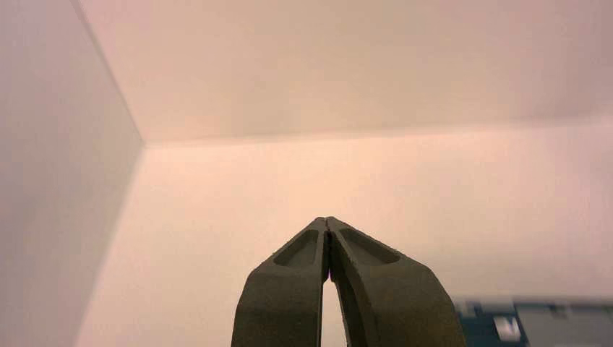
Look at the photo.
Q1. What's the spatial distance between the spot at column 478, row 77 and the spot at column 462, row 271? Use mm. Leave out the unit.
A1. 343

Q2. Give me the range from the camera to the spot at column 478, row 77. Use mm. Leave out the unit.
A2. 559

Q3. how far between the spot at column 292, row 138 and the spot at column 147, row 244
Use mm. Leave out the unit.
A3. 320

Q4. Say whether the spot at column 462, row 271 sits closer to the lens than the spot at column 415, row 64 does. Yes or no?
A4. Yes.

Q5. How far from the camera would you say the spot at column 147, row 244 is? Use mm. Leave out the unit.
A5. 486

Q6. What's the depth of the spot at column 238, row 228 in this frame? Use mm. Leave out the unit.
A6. 502

